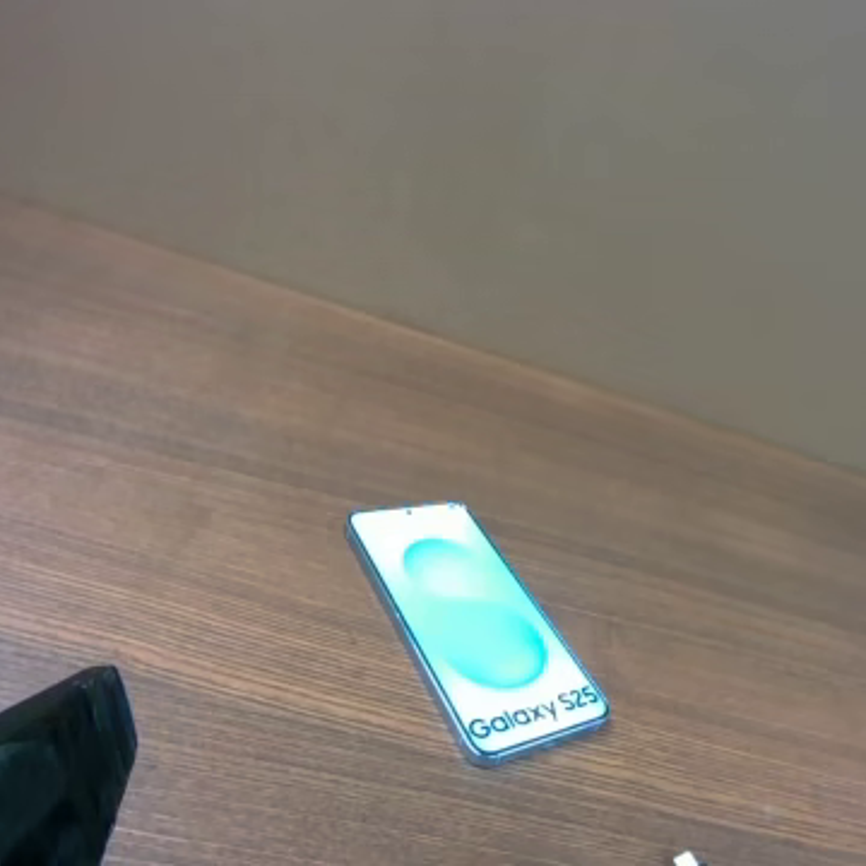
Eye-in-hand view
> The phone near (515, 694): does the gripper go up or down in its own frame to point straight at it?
down
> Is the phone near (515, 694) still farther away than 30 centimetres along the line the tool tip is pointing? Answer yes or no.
no
